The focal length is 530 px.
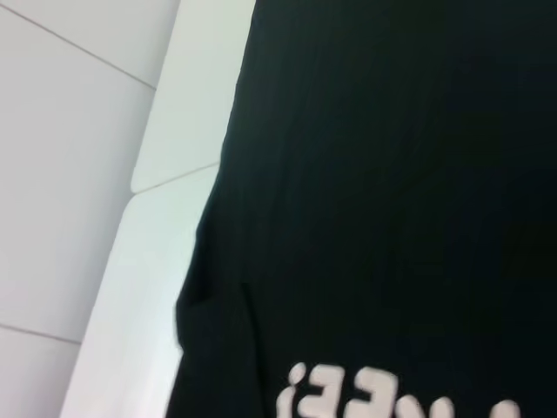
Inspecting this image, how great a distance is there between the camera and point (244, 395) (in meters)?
0.406

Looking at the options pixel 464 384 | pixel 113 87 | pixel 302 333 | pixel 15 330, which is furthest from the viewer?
pixel 113 87

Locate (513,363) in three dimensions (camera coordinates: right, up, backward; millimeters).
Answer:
(114, -76, -266)

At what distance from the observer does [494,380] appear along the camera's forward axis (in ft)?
0.884

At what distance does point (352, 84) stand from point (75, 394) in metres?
0.495

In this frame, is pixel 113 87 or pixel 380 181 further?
pixel 113 87

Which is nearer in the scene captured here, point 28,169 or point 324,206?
point 324,206

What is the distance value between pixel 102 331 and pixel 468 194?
497 millimetres

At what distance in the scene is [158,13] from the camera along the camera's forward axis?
0.869 meters

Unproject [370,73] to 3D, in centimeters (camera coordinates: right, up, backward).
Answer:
(7.1, 11.3, -43.5)

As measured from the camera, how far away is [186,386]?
462 mm

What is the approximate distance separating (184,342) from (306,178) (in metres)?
0.188

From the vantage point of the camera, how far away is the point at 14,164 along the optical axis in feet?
2.334

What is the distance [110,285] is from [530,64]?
1.813 feet

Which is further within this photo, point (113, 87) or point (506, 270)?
point (113, 87)

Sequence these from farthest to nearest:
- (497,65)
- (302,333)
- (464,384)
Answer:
(302,333)
(497,65)
(464,384)

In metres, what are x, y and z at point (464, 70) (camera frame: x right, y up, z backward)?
(0.122, 0.095, -0.358)

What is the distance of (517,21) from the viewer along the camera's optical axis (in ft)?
1.113

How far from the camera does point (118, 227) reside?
0.736 m

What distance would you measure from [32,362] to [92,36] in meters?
0.474

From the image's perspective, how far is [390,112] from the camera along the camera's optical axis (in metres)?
0.399

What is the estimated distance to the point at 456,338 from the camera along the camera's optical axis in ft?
0.962

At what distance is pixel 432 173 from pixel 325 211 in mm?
96
